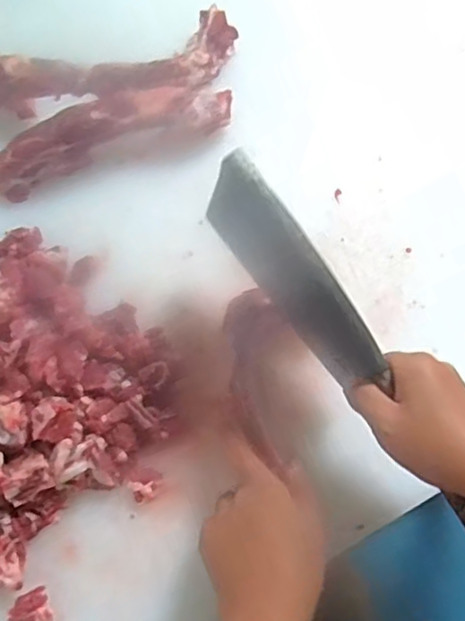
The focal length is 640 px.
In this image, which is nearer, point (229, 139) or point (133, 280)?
point (133, 280)

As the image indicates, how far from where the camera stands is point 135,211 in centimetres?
65.7

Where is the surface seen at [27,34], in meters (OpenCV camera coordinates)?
(-0.245, -0.329, 0.762)

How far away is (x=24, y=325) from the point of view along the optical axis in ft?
1.808

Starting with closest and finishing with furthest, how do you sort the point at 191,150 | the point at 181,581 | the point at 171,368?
the point at 181,581 < the point at 171,368 < the point at 191,150

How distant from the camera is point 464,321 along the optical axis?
0.621 meters

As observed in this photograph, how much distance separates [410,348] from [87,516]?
33.5 centimetres

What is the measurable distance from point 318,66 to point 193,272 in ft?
0.942

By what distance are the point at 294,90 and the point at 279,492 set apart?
0.442 meters

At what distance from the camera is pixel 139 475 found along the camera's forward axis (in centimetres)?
54.8

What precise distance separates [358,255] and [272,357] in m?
0.141

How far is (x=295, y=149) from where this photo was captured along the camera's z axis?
679 mm

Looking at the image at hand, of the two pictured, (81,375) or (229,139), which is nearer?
(81,375)

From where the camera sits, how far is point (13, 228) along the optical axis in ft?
2.064

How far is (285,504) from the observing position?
0.486m

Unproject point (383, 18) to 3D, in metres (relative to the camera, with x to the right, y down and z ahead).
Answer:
(0.174, -0.338, 0.750)

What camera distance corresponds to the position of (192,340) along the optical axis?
0.592 m

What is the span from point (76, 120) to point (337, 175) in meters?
0.268

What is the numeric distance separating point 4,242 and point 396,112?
43.0cm

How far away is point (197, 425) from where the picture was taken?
0.568 metres

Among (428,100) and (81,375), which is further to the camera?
(428,100)

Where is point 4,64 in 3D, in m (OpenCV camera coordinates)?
(-0.230, -0.248, 0.641)

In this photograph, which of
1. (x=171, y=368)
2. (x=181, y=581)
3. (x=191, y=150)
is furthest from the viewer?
(x=191, y=150)
